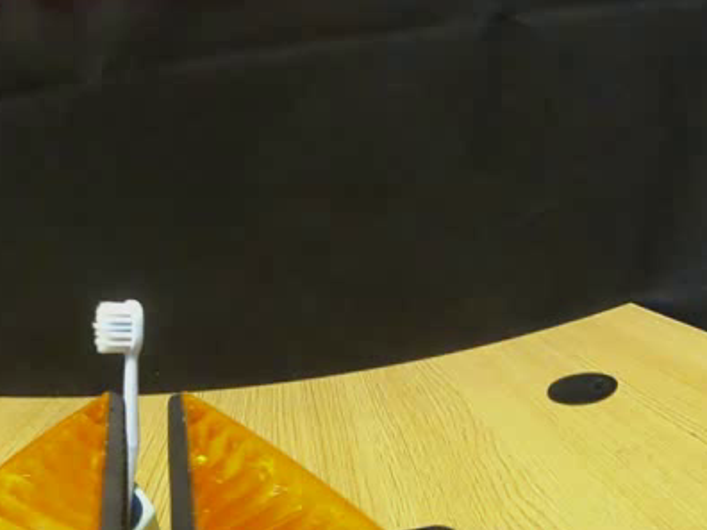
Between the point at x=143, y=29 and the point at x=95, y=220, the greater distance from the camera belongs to the point at x=95, y=220.
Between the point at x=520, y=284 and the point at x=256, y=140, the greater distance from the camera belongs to the point at x=520, y=284.
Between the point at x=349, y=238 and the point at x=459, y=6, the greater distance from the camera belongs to the point at x=349, y=238.
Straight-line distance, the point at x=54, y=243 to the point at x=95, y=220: 0.05 meters.
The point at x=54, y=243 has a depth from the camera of 0.44 meters.
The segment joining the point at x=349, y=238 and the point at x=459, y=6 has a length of 0.23 meters.
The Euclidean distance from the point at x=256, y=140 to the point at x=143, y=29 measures 0.13 meters.
